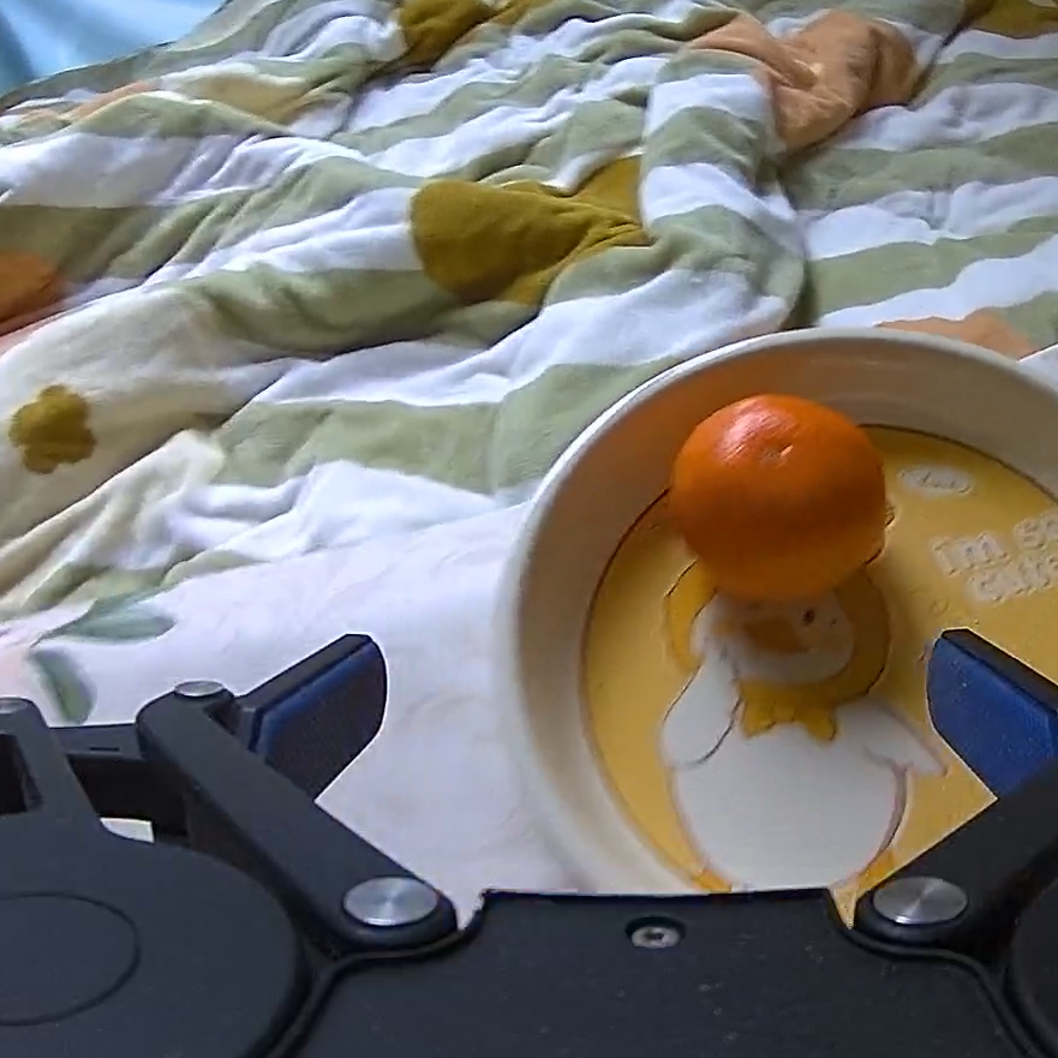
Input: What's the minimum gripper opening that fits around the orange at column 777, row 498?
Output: 5.7 cm.
